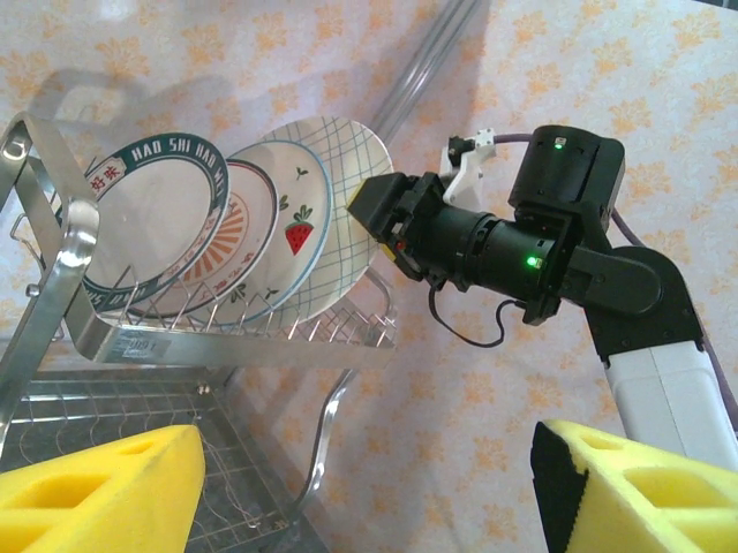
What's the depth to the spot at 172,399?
725 millimeters
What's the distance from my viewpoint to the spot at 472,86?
743 millimeters
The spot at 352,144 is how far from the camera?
483 millimeters
